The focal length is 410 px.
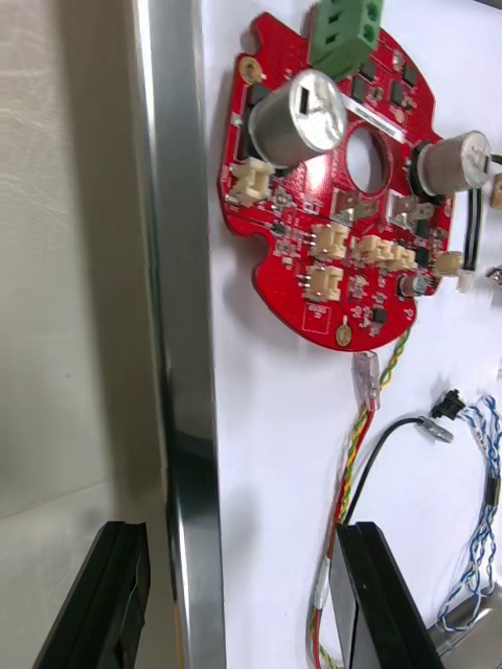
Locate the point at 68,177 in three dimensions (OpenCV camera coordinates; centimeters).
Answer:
(-3.6, -3.3, 8.6)

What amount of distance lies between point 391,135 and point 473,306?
9.5 centimetres

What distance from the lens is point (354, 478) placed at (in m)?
0.164

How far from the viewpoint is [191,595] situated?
107 mm

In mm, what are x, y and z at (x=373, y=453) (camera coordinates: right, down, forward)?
(53, 48, 165)

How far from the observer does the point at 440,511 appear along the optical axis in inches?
8.39

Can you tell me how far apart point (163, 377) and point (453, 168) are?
102 millimetres

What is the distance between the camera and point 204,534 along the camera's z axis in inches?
4.05

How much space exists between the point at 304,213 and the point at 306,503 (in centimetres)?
10.6

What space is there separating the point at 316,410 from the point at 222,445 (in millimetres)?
37

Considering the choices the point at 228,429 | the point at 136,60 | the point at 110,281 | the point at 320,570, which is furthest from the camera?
the point at 320,570

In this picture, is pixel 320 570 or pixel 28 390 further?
pixel 320 570

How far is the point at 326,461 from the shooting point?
0.504 feet

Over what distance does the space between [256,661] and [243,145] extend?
0.604 feet

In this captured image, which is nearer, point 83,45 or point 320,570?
point 83,45

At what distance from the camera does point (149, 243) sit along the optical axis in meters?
0.083

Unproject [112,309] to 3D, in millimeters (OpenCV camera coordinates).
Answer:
(-31, -6, 98)

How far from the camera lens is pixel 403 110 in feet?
0.408

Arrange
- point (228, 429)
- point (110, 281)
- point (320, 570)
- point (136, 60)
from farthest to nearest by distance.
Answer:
point (320, 570), point (228, 429), point (110, 281), point (136, 60)

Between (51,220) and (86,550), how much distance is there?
0.282 feet

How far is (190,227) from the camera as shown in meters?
0.087

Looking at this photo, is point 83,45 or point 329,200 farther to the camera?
point 329,200

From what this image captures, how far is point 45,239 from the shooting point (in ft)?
0.285
